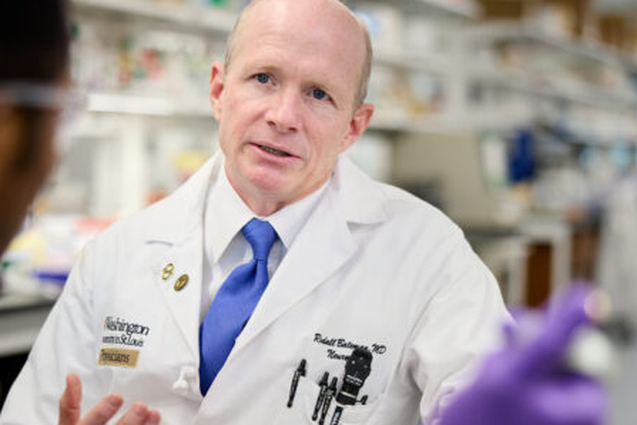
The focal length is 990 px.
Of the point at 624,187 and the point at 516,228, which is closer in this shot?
the point at 516,228

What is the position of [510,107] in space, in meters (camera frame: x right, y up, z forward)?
(1.59, 0.87, 8.21)

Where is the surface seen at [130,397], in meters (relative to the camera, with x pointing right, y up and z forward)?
(-0.31, -0.30, 1.62)

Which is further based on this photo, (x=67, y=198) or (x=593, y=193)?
(x=593, y=193)

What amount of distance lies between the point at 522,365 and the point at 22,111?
0.43m

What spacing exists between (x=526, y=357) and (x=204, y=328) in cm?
98

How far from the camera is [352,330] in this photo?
164 cm

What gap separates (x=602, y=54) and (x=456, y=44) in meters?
2.85

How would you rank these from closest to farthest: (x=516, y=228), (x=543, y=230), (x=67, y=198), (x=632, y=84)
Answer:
(x=67, y=198) → (x=516, y=228) → (x=543, y=230) → (x=632, y=84)

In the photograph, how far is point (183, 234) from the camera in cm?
176

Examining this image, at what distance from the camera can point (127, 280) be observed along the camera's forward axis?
1.72 m

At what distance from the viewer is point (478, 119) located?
7600 millimetres

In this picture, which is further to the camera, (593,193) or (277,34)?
(593,193)

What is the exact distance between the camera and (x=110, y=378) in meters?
1.64

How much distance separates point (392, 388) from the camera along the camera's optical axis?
1.63m

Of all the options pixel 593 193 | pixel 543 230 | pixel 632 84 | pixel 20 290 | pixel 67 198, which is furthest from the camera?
pixel 632 84

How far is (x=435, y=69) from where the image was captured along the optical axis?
6.73 metres

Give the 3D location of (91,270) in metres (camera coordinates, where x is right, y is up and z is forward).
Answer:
(-0.40, -0.10, 1.75)

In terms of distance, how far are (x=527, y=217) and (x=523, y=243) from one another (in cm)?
60

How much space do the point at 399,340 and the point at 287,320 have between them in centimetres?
19

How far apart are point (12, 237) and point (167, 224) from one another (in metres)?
0.95

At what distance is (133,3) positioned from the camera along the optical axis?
3.97m

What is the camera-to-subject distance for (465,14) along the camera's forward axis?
22.6 feet
